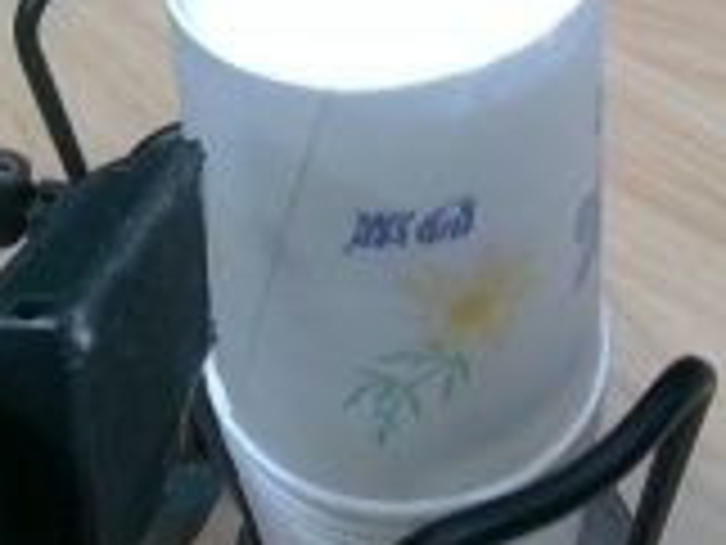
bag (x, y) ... Bag not visible.
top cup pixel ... (399, 150)
